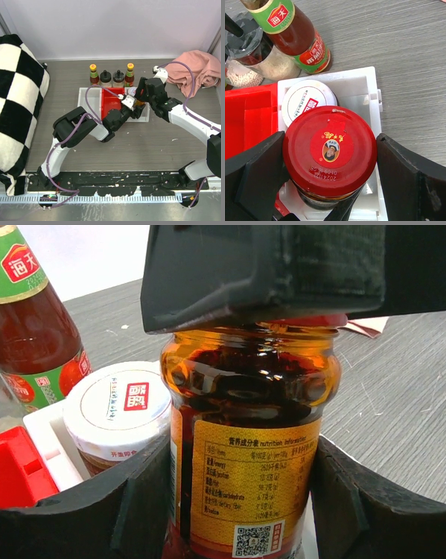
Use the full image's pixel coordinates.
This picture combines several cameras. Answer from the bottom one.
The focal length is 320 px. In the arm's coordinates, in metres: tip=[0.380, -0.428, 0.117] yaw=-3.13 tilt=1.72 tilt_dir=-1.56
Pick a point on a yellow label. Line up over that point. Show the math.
Yellow label: pixel (252, 481)
Where the gripper would land: (236, 539)
Offset right in the picture ≈ 0.004 m
Offset up in the picture ≈ -0.038 m, after correcting for the viewing angle (in raw pixels, the point is above the landing spot)
Picture right, in the arm's axes = (cos(yaw), sin(yaw)) = (cos(-3.13), sin(-3.13)) = (-1.000, -0.012)
Picture up, in the arm's axes = (-sin(yaw), cos(yaw)) = (0.012, -1.000)
Move = offset right × picture right + offset up × picture up = 0.004 × (-1.000, -0.012) + (-0.038) × (0.012, -1.000) = (-0.004, 0.038) m
New position = tip + move = (0.380, -0.428) + (-0.004, 0.038) = (0.376, -0.390) m
Distance to move = √((-0.004)² + 0.038²) = 0.038 m
Lined up before the move (within 0.02 m)? 0.038 ≥ 0.02, so no
